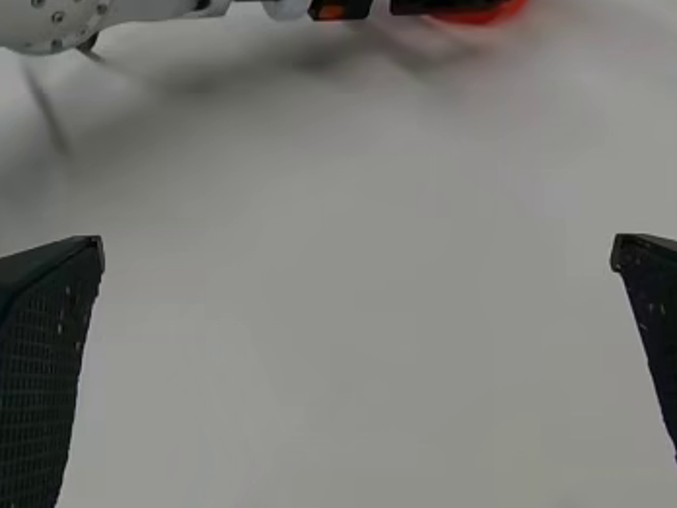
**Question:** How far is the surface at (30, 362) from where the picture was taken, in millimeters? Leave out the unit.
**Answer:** 75

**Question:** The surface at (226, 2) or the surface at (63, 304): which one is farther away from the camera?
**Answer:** surface at (226, 2)

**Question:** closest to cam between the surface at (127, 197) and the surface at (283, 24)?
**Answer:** surface at (127, 197)

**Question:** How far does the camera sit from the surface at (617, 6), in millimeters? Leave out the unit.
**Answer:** 399

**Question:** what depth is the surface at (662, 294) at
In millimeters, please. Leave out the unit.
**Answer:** 95

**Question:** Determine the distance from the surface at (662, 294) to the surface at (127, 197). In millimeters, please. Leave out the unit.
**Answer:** 254

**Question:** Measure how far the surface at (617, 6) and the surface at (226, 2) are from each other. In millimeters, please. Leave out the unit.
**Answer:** 212

